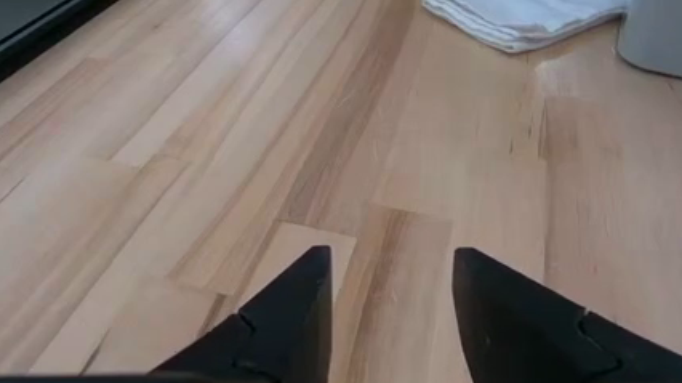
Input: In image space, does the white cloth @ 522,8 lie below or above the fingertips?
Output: The white cloth @ 522,8 appears above the fingertips in the picture.
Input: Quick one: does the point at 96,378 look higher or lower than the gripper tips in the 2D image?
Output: The point at 96,378 is lower in the 2D image.
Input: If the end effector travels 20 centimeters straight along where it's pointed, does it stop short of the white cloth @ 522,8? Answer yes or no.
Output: Yes
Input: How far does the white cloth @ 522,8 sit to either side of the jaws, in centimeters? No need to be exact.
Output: It's 14 centimeters right.
